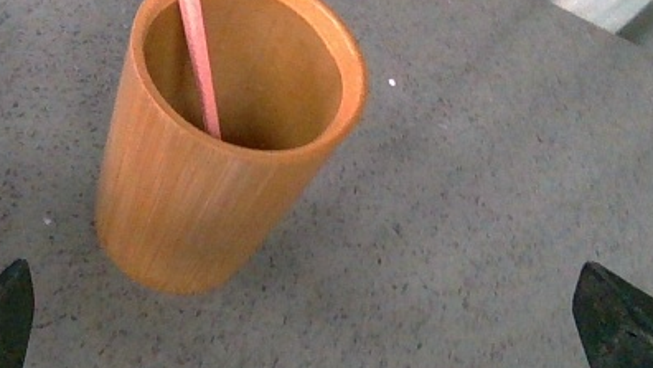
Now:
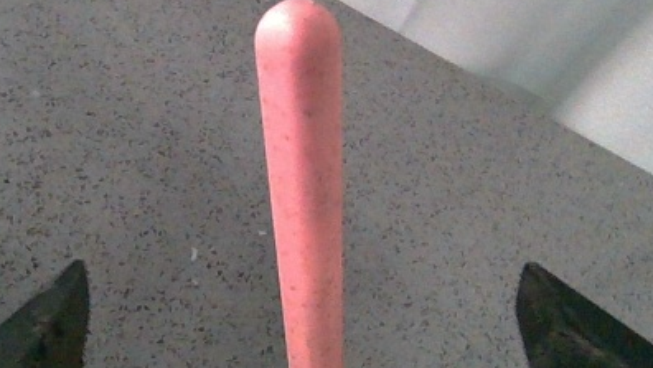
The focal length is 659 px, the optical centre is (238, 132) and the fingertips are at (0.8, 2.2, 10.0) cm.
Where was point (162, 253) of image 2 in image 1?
[99, 9]
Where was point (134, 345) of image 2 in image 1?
[84, 63]
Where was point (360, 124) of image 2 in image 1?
out of view
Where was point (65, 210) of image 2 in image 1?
out of view
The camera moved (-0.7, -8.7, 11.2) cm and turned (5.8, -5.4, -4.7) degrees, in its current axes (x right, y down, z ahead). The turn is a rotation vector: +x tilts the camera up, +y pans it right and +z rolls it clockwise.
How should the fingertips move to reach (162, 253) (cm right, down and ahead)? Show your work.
Same point in image 1: (99, 9)
Lens distortion: small
With the camera's turn undone = (99, 9) rotated by (-5.8, 5.4, 4.7) degrees = (172, 70)
Disparity in y = 70 − 253 = -183 px
Pixels from centre = 70 − 132 = -62 px
Depth = (focal length × move down − pixels from centre × move ahead) / disparity = (659 × (-8.7) − (-62) × 11.2) / (-183) = (-5733.3 − (-694.4)) / (-183) = -5038.9 / (-183) = 27.5 cm
Right of the camera = (x − centre x) × depth / focal length = (162 − 238) × 27.5 / 659 = -3.2 cm
Down from the camera = (y − centre y) × depth / focal length = (253 − 132) × 27.5 / 659 = 5.0 cm
From the fingertips = (right, down, depth) − fingertips = (-3.2, 5.0, 27.5) − (0.8, 2.2, 10.0) = (-4.0, 2.8, 17.5) cm
Would the fingertips close on that exact spot? no
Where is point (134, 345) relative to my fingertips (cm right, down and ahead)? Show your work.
Same point in image 1: (84, 63)
Lens distortion: small
With the camera's turn undone = (84, 63) rotated by (-5.8, 5.4, 4.7) degrees = (152, 121)
Disparity in y = 121 − 345 = -224 px
Pixels from centre = 121 − 132 = -11 px
Depth = (focal length × move down − pixels from centre × move ahead) / disparity = (659 × (-8.7) − (-11) × 11.2) / (-224) = (-5733.3 − (-123.2)) / (-224) = -5610.1 / (-224) = 25.0 cm
Right of the camera = (x − centre x) × depth / focal length = (134 − 238) × 25.0 / 659 = -3.9 cm
Down from the camera = (y − centre y) × depth / focal length = (345 − 132) × 25.0 / 659 = 8.1 cm
From the fingertips = (right, down, depth) − fingertips = (-3.9, 8.1, 25.0) − (0.8, 2.2, 10.0) = (-4.7, 5.9, 15.0) cm
Would the fingertips close on that exact spot? no
